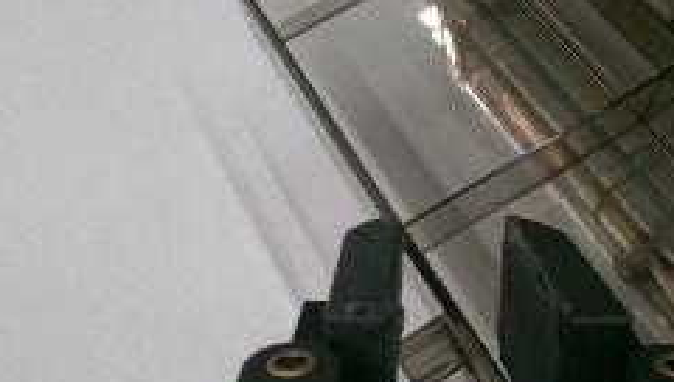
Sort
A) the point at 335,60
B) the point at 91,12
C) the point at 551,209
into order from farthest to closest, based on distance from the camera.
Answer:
the point at 91,12 > the point at 335,60 > the point at 551,209

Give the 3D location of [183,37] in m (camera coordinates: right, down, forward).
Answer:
(-0.053, -0.054, 0.224)

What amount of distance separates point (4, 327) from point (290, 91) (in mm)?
109

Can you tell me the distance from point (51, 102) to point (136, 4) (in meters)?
0.048

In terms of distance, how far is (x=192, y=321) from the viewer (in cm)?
17.0

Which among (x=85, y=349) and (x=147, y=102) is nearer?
(x=85, y=349)

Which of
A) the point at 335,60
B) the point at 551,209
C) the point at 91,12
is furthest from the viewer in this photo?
the point at 91,12

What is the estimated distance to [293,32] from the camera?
8.48 inches

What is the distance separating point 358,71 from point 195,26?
0.211ft

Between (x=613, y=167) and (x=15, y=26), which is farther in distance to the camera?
(x=15, y=26)

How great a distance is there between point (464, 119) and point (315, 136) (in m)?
0.046

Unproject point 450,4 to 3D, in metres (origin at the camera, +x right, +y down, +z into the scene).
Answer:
(0.039, -0.064, 0.209)

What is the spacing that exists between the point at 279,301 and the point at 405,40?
0.317 ft

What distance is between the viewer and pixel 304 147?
0.192 m

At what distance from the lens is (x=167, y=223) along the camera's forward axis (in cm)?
18.7

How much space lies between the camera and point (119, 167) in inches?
7.89

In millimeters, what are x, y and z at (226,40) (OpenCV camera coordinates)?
(-38, -52, 219)

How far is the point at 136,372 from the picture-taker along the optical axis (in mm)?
166

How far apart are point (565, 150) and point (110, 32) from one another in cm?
16.5

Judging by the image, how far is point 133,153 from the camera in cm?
20.2

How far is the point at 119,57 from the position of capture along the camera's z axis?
0.735ft

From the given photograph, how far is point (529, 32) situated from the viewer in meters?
0.196

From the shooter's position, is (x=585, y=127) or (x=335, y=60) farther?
(x=335, y=60)
